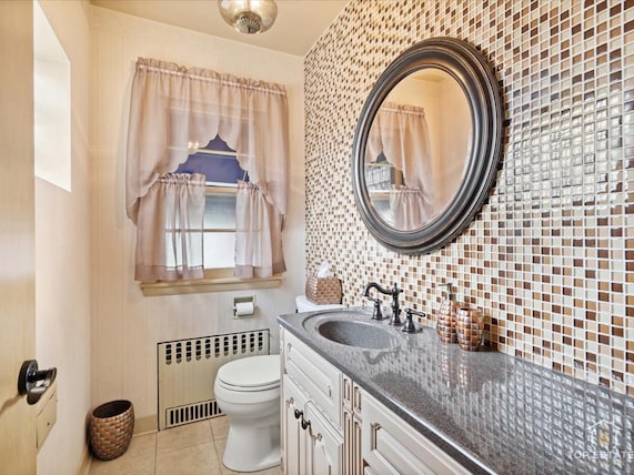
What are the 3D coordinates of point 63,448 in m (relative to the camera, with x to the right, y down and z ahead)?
(-1.09, 0.91, 1.35)

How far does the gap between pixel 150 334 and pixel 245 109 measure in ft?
5.38

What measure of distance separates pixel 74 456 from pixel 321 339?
1.38 metres

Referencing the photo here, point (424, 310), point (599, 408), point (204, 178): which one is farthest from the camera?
point (204, 178)

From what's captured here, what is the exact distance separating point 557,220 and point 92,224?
2252 millimetres

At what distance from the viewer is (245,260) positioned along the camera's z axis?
2.22m

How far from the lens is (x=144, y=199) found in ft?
6.49

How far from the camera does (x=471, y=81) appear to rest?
1.16m

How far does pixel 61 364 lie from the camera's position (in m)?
1.35

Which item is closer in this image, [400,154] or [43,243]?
[43,243]

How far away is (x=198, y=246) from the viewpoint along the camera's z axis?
212 cm

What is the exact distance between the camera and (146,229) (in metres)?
1.96

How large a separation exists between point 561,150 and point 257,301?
1935mm

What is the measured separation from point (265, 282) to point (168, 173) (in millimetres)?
995

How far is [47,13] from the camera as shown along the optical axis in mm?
1169

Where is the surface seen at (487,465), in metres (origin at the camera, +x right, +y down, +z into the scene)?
(0.30, 0.40, 0.58)

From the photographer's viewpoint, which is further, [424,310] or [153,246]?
[153,246]

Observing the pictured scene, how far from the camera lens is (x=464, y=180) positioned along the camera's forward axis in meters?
1.18

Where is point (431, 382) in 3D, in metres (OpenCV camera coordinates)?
(0.30, 0.39, 0.88)

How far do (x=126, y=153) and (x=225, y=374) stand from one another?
147 centimetres

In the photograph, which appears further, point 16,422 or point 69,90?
point 69,90

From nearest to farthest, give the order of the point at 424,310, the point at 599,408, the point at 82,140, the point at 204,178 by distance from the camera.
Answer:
the point at 599,408, the point at 424,310, the point at 82,140, the point at 204,178

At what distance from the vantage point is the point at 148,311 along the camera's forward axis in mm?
2041
